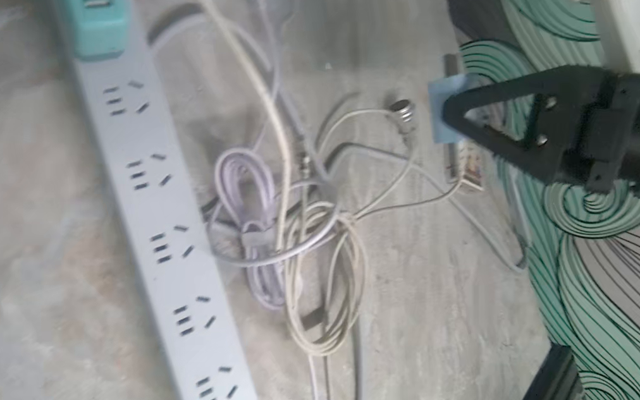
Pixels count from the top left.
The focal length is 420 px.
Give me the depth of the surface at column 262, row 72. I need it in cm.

36.7

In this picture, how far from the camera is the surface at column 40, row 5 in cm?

25.1

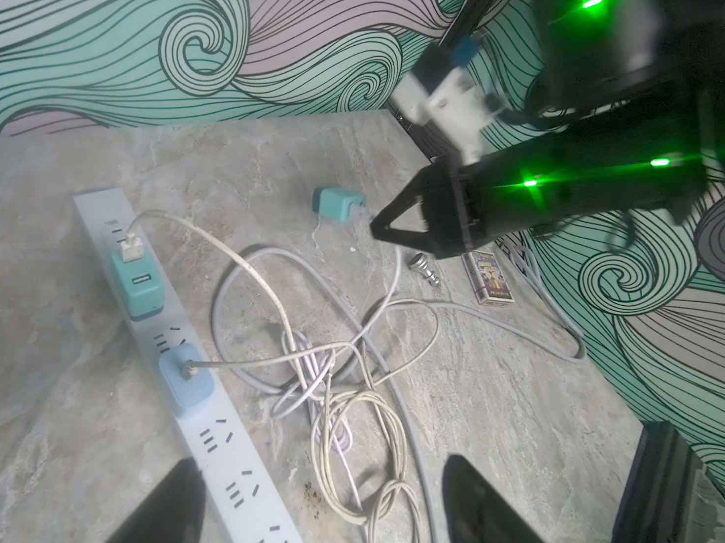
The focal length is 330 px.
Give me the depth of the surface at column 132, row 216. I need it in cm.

29.9

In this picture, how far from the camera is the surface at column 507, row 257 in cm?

66.0

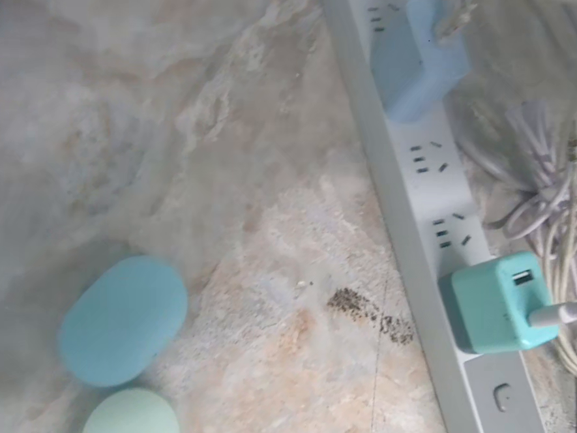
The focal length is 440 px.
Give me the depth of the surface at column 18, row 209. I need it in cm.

22.4

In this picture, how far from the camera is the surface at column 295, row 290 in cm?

24.3

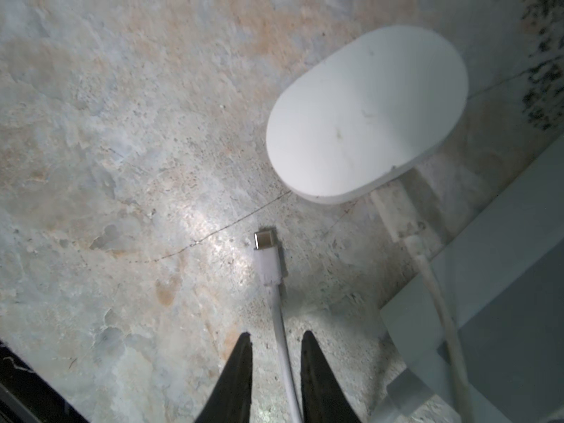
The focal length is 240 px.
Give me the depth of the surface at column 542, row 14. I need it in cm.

8.8

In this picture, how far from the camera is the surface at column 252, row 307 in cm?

11.6

